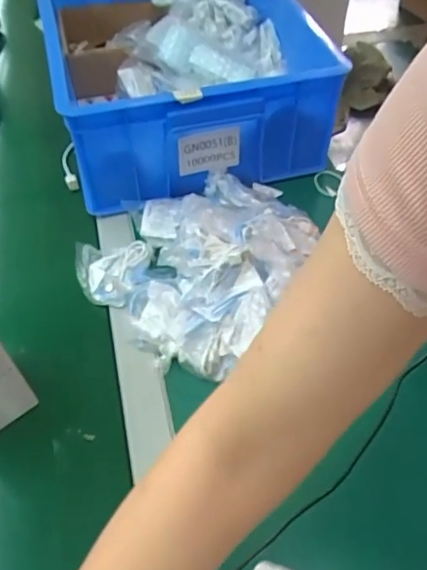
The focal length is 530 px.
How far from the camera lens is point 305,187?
0.743m

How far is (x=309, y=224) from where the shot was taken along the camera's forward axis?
0.649 metres

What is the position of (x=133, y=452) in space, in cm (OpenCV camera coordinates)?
(-8.3, 17.3, 56.6)

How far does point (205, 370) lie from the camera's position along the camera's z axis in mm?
536

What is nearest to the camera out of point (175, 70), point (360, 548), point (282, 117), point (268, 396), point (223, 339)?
point (268, 396)

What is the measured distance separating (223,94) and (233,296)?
0.746 feet

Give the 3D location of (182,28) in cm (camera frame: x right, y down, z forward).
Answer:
(-4.7, -38.8, 78.0)

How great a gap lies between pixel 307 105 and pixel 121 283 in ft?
1.039

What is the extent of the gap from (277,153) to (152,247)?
212 mm

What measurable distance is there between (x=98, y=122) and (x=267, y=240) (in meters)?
0.225

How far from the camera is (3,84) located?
1.351 meters

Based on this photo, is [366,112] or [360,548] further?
[366,112]

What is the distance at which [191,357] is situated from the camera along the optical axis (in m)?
0.543

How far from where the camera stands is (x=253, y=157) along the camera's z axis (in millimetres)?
681

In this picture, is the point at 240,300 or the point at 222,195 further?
the point at 222,195

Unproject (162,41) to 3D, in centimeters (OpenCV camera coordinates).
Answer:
(-7.4, -35.1, 74.7)

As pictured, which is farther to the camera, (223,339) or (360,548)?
(223,339)

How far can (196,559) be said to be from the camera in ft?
0.990

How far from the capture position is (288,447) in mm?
285

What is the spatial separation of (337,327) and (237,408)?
0.237 ft

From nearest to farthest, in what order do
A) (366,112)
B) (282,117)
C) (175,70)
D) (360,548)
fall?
(360,548), (282,117), (175,70), (366,112)

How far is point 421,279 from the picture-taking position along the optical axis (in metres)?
0.217

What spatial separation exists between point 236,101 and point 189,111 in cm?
5.6
